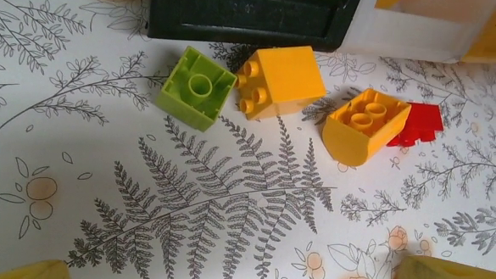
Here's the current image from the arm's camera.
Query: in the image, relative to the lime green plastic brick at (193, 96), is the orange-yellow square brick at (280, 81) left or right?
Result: right
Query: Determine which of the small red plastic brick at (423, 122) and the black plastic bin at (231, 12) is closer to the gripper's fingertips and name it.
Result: black plastic bin
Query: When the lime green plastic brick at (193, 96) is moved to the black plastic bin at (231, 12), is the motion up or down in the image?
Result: up
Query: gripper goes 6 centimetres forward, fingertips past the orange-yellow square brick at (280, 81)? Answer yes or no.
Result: No
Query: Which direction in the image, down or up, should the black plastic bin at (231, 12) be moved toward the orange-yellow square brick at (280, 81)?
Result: down
